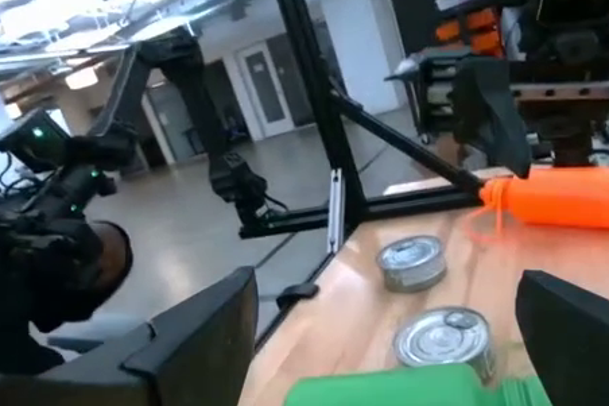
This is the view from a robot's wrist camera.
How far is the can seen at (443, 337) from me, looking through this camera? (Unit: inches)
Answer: approx. 15 in
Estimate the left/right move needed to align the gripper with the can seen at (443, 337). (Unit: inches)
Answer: 3 in to the right
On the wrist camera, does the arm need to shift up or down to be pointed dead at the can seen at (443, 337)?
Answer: down
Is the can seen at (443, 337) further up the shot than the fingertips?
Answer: no
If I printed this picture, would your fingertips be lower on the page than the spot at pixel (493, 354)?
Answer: no
